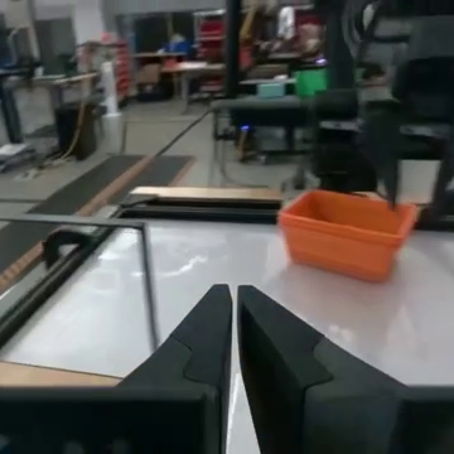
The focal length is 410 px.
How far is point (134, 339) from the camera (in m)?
0.434
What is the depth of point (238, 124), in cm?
106.3
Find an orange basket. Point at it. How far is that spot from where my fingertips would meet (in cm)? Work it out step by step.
Where the fingertips would meet: at (234, 302), depth ≈ 11.0 cm
Orange basket: at (346, 232), depth ≈ 49.4 cm
Forward = object depth − fingertip depth = 49.4 − 11.0 = 38.4 cm
Right of the fingertips ≈ 17.1 cm
Down from the fingertips ≈ -1.7 cm
Distance = √(forward² + right² + down²) = √(38.4² + 17.1² + (-1.7)²) = 42.1 cm
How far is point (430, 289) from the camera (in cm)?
48.7
